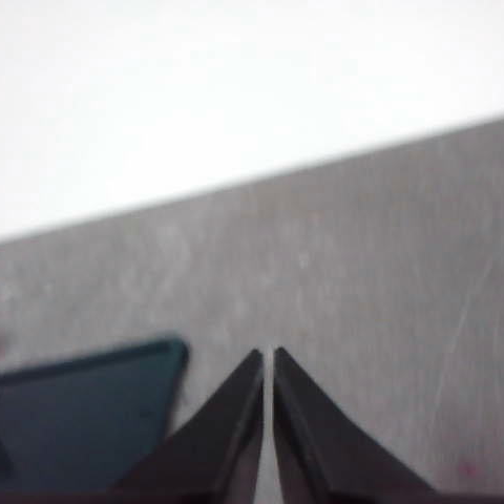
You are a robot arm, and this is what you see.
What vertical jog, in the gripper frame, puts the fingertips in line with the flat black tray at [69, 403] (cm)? Down by 19 centimeters.
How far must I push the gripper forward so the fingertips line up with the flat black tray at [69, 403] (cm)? 22 centimeters.
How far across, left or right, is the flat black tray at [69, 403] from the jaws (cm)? Left by 16 centimeters.
